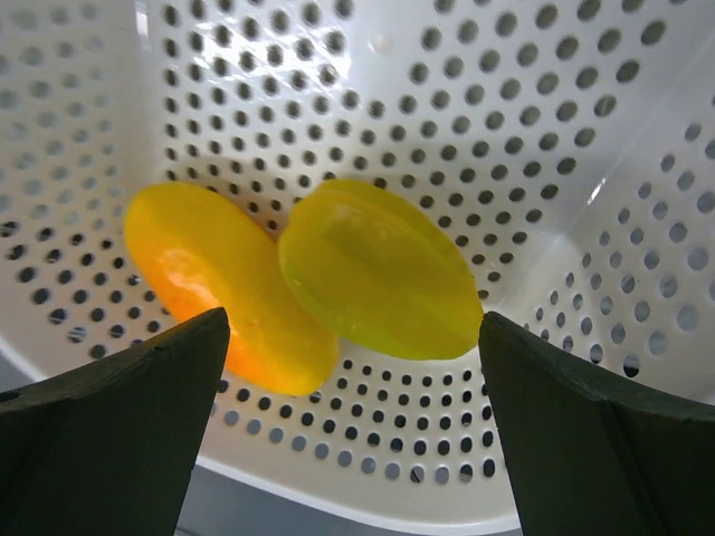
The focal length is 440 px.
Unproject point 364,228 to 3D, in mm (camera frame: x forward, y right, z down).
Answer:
(150, -1, -13)

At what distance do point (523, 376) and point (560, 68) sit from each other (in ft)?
0.342

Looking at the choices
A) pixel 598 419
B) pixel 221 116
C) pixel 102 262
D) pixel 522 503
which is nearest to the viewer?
pixel 598 419

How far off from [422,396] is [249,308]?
0.343ft

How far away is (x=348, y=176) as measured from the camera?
0.188 meters

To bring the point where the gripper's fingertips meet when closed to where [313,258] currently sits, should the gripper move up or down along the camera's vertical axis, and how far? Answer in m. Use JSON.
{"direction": "up", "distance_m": 0.021}

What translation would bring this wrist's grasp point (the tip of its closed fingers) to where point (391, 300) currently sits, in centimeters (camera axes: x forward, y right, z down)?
(1.4, 1.5, -0.5)

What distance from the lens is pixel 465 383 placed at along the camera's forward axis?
228mm

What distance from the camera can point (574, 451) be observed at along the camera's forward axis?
8.0 cm

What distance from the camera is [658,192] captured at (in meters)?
0.143

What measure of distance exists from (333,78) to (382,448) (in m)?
0.169

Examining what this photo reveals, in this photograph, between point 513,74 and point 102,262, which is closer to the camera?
point 513,74

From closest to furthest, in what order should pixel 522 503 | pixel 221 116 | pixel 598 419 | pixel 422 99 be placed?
1. pixel 598 419
2. pixel 522 503
3. pixel 422 99
4. pixel 221 116

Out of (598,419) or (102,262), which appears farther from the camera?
(102,262)

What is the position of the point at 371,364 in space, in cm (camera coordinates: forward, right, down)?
(23.7, 0.3, 5.3)

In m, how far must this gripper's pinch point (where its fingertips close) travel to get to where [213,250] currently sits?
0.068

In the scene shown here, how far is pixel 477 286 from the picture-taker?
20.7 centimetres

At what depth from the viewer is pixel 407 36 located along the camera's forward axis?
15.0cm

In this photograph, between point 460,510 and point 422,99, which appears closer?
point 422,99

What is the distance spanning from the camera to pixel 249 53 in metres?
0.166

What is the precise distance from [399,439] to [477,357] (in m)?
0.058

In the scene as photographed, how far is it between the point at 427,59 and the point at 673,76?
0.079m

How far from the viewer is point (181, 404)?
0.113 meters

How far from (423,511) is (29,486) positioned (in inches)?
6.61

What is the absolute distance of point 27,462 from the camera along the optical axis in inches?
2.47

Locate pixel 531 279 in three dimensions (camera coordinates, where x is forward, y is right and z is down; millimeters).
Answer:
(193, 73, 6)

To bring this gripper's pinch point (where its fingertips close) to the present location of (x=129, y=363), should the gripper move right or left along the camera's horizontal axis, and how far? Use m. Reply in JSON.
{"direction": "left", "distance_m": 0.046}
